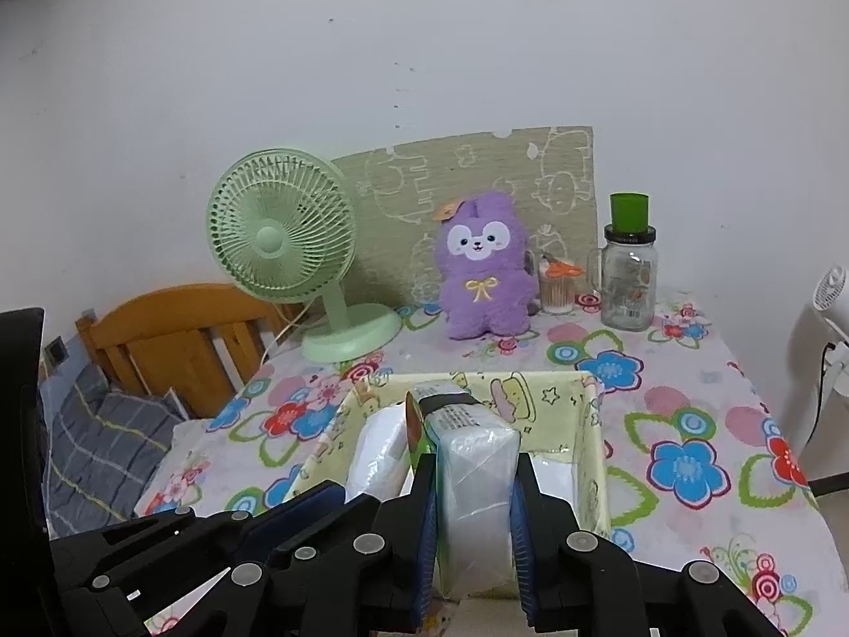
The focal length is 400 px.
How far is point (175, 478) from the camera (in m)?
0.378
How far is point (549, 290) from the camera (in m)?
0.580
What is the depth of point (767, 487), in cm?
27.2
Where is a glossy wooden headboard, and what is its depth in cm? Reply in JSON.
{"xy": [153, 344], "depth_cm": 81.1}
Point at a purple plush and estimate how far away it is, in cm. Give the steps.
Location: (488, 291)
Edge pixels: (439, 268), (523, 261)
Size in the image = sqrt((523 - 439)**2 + (268 - 261)**2) = 84 px
True size ~ 12.2 cm
Depth = focal length * true size / size in the image = 400 * 12.2 / 84 = 58.1 cm
